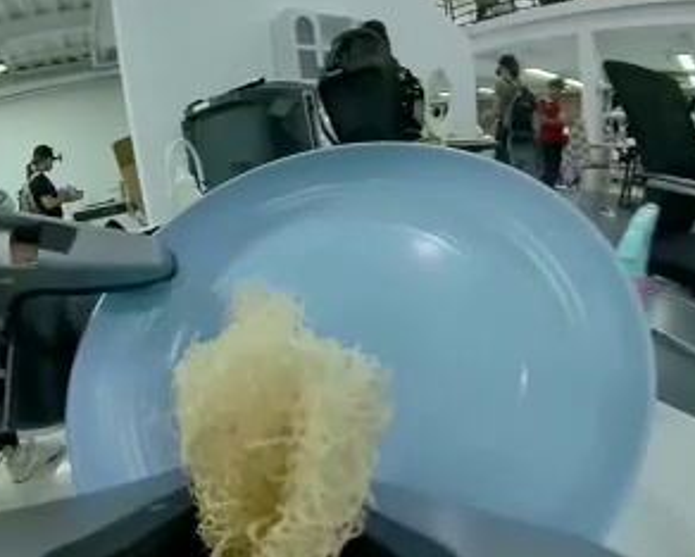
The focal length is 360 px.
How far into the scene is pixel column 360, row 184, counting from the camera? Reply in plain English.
It's 0.7 ft away.

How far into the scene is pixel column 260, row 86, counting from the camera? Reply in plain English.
It's 4.6 ft away.

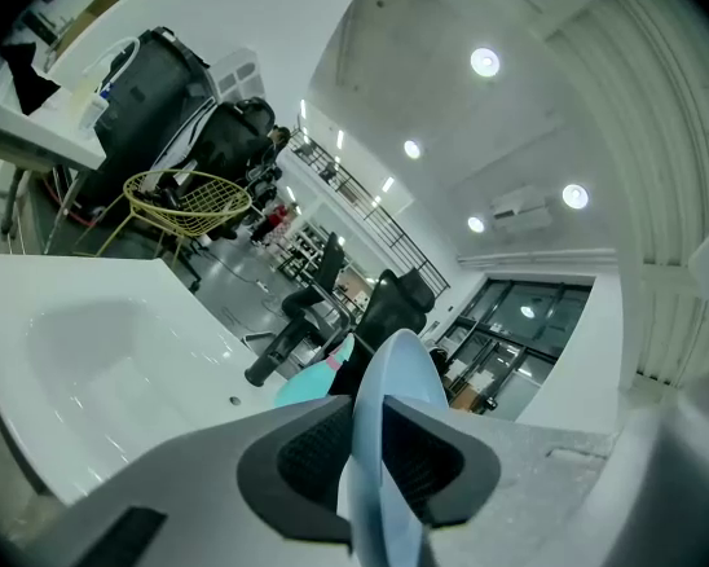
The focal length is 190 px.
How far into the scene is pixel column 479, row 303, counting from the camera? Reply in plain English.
It's 16.3 ft away.

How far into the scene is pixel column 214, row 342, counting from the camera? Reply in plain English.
It's 1.1 ft away.

